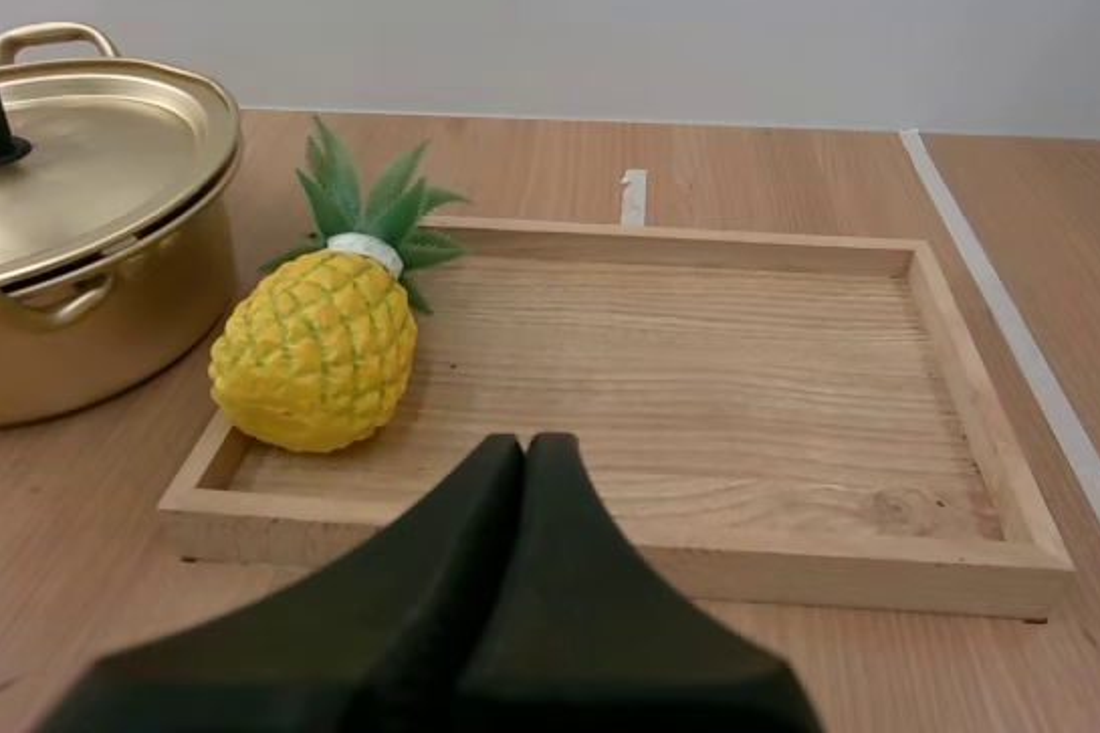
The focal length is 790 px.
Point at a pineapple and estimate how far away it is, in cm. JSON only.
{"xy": [313, 354], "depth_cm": 22.8}
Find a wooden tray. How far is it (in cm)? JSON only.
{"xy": [780, 404], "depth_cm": 28.3}
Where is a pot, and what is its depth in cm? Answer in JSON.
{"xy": [101, 158], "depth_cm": 29.1}
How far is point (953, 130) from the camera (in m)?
0.475
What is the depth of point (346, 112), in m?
0.491
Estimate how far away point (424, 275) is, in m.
0.340
